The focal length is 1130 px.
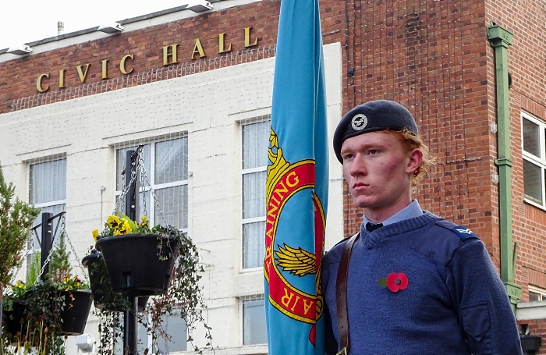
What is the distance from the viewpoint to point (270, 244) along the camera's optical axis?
13.3 ft

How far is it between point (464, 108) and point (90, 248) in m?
7.52

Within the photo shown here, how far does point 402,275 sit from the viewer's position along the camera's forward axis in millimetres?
3648

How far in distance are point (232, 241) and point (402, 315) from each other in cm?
1330

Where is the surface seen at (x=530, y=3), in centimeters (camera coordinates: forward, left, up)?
(1731, -397, 268)

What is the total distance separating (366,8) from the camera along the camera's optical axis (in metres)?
16.6

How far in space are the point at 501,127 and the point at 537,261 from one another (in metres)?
2.14

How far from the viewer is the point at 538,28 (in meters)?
17.4

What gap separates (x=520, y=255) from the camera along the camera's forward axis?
51.8 ft

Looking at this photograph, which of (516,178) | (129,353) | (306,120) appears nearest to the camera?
(306,120)

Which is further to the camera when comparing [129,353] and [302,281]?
[129,353]

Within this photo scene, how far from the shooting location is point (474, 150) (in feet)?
50.8

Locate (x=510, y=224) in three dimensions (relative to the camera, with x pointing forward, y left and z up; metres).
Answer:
(15.39, -3.25, -0.64)

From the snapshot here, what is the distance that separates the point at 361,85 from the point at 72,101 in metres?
5.35

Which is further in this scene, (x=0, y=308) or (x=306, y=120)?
(x=0, y=308)

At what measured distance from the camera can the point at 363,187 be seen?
3.71 m

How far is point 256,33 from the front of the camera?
17.2m

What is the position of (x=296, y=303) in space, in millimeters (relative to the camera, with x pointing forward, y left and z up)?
(3883, -79, -436)

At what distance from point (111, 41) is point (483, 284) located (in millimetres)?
15651

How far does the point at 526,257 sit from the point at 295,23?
485 inches

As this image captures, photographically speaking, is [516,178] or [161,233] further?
[516,178]

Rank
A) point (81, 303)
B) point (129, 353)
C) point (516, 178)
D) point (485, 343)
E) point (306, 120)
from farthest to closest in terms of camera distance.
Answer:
point (516, 178)
point (81, 303)
point (129, 353)
point (306, 120)
point (485, 343)

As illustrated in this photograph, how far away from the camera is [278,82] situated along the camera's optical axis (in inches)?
165
